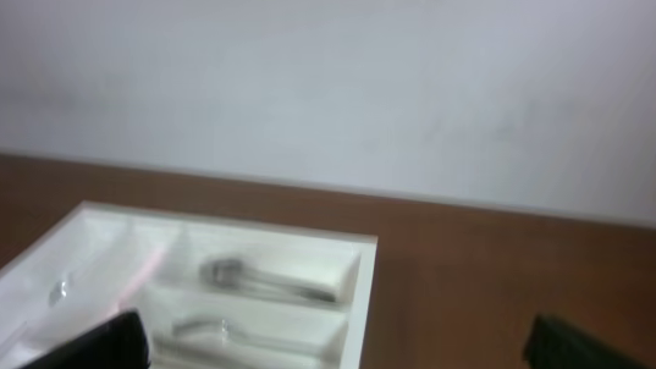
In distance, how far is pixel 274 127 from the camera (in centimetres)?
67.4

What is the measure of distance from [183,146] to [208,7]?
25.4 cm

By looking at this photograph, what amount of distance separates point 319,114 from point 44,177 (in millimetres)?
541

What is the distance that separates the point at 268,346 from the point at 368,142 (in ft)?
1.162

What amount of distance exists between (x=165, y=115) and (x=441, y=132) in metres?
0.477

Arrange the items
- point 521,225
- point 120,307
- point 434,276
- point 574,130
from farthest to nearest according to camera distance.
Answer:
point 521,225 > point 574,130 > point 434,276 > point 120,307

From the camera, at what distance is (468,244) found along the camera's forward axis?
1.890 ft

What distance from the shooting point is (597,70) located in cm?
51.9

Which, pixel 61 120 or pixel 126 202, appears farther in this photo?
pixel 61 120

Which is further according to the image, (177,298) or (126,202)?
(126,202)

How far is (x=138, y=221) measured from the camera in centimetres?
55.6

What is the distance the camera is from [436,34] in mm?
543

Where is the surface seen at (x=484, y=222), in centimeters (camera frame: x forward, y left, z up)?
(61.9, -24.7, -6.1)

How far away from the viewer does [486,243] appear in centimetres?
57.8

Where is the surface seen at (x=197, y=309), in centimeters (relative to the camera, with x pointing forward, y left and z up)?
(46.0, 15.1, -14.5)

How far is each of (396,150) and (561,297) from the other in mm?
312

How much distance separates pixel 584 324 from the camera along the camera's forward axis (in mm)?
455

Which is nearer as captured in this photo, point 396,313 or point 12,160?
point 396,313

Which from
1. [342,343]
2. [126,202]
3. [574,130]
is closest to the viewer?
[342,343]

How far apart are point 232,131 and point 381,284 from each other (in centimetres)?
37.2

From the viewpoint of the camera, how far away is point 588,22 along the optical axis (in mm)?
494

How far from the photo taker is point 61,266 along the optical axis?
0.543 metres

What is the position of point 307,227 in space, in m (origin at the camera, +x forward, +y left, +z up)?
(0.615, 0.032, -0.067)
